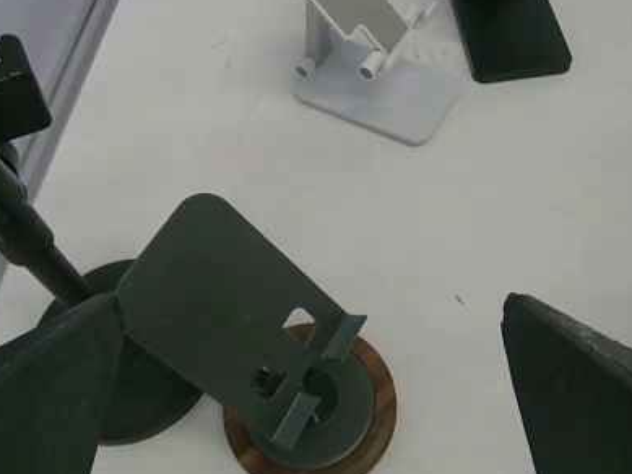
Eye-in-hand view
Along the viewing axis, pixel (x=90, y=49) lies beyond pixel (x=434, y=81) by 10.9 cm.
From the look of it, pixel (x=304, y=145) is 44.5 cm from the camera.
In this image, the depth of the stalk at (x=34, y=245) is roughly 27.4 cm.
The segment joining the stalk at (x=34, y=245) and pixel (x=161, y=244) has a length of 6.7 cm.
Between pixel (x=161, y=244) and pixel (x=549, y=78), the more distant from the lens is pixel (x=549, y=78).
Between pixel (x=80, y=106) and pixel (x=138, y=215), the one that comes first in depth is pixel (x=138, y=215).
